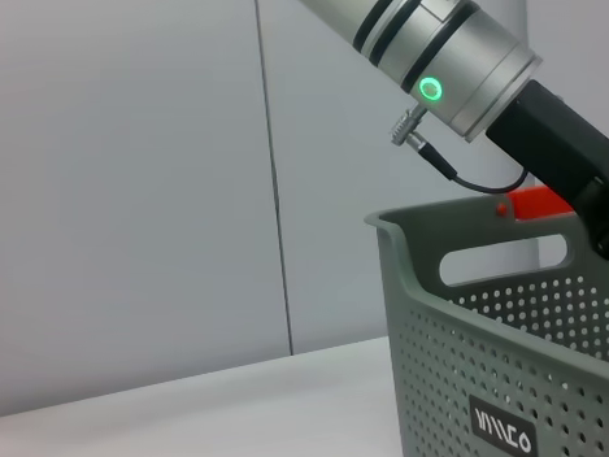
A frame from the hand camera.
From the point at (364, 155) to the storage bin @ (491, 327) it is 0.541 metres.
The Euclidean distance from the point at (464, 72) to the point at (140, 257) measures 0.495 metres.
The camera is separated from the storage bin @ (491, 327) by 0.386 metres.
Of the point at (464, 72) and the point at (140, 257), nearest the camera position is the point at (464, 72).
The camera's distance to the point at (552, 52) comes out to 0.881 metres.
